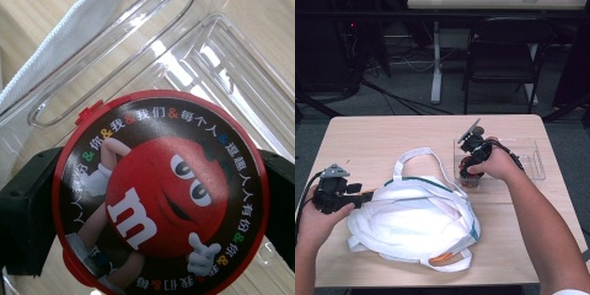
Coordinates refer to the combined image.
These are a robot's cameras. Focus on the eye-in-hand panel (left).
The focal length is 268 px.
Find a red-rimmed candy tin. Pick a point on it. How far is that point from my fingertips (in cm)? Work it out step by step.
Where the fingertips would meet: pixel (150, 162), depth: about 11.2 cm
Red-rimmed candy tin: pixel (162, 194), depth: about 6.6 cm
Ahead = object depth - fingertip depth = 6.6 - 11.2 = -4.6 cm
Right of the fingertips: about -0.1 cm
Down from the fingertips: about 0.5 cm
Straight-line distance = sqrt(ahead^2 + right^2 + down^2) = sqrt((-4.6)^2 + (-0.1)^2 + 0.5^2) = 4.6 cm
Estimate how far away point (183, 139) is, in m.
0.067
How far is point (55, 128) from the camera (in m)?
0.158
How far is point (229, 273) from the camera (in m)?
0.067
